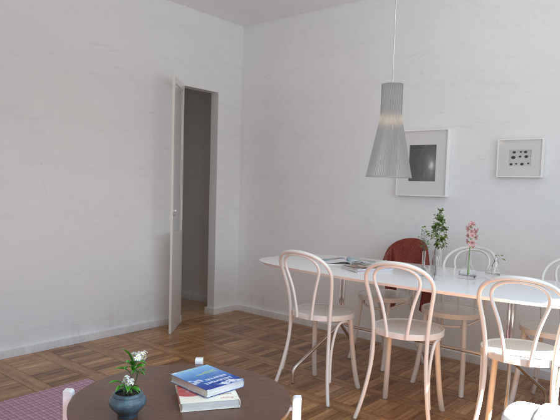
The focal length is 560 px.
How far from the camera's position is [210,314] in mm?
5546

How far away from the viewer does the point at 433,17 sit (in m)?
4.38

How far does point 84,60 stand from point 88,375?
2392mm

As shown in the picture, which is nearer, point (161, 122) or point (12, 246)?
point (12, 246)

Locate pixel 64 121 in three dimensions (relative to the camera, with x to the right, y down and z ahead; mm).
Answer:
(-1642, -673, 4280)

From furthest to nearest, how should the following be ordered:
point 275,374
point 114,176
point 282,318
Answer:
point 282,318
point 114,176
point 275,374

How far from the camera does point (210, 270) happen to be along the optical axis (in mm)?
5579

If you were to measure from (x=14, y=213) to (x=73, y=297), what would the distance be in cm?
81

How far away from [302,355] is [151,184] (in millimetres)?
1997

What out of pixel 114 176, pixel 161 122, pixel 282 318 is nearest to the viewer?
pixel 114 176

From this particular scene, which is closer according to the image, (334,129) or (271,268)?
(334,129)

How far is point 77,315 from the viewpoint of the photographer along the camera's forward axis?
14.5 feet

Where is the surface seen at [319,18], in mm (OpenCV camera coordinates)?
(355, -1736, 5096)

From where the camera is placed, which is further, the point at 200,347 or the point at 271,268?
the point at 271,268

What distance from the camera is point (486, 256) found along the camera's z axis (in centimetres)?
412

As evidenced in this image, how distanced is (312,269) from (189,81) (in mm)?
2524

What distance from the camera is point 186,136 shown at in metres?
6.30

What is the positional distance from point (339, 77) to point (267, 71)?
870 mm

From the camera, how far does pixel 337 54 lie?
4968 millimetres

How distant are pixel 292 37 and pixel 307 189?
145 cm

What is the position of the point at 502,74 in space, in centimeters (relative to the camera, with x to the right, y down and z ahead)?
(161, -98, 404)

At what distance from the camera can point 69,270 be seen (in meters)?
4.35

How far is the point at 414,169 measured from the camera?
4442 mm
